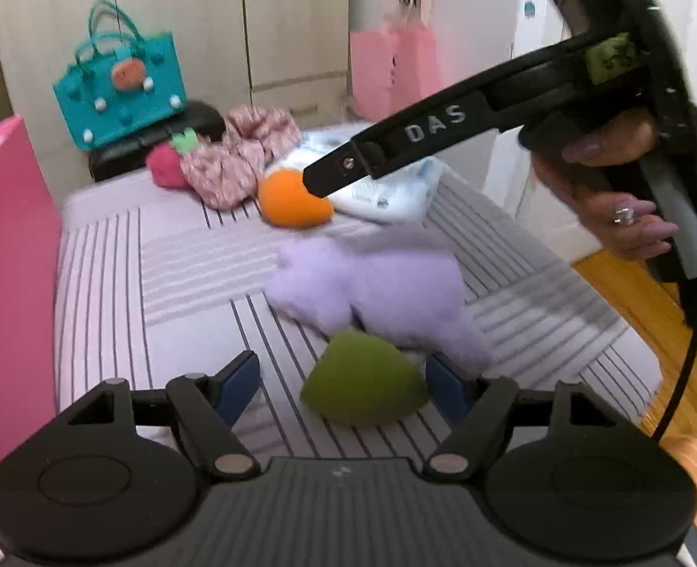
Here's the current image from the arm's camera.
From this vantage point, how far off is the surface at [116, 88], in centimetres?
61.2 cm.
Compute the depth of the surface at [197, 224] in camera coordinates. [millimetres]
260 mm.
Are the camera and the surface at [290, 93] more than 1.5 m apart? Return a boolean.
False
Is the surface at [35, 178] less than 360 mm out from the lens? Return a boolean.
True
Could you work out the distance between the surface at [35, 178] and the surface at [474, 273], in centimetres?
34.1 cm.
